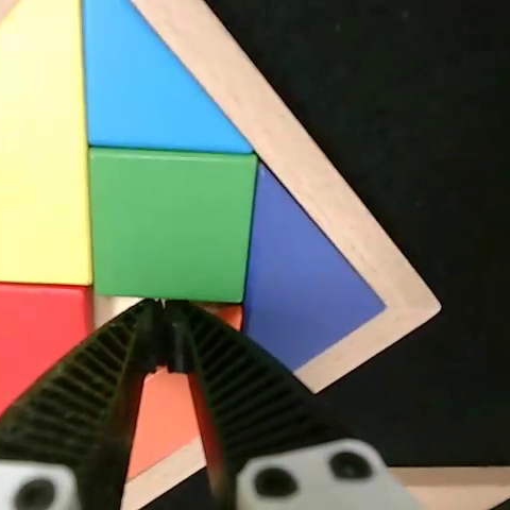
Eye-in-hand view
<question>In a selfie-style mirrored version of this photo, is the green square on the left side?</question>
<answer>no</answer>
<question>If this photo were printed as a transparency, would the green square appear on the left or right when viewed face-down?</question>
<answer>right</answer>
